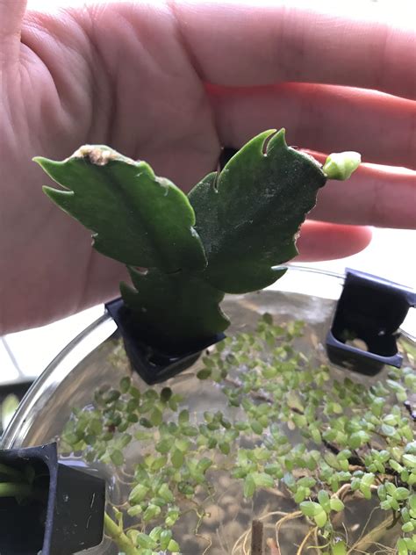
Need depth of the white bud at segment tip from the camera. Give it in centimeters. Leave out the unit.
16.3
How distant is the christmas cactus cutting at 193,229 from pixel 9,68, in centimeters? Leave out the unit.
8.7
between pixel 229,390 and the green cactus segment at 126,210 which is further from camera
pixel 229,390
